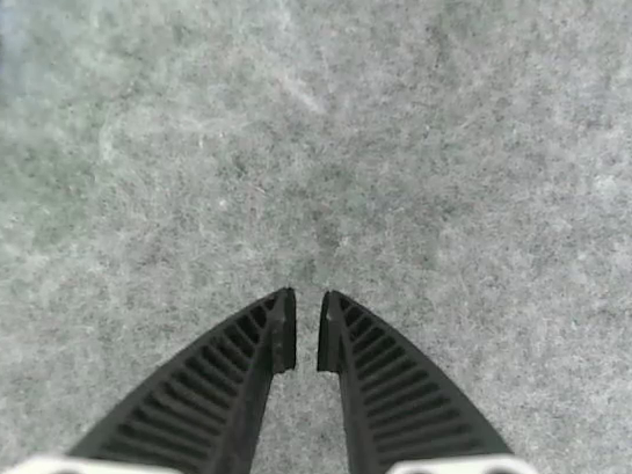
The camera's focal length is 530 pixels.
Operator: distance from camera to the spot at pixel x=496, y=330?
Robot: About 6.7 inches.
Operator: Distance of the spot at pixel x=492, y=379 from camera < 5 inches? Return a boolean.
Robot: false
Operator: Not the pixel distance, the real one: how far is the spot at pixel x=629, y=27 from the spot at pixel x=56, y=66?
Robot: Somewhere around 7.0 inches.
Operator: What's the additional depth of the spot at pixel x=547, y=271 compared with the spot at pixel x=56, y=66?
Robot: Just about 0.9 inches.
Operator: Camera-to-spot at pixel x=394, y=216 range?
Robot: Roughly 6.4 inches.
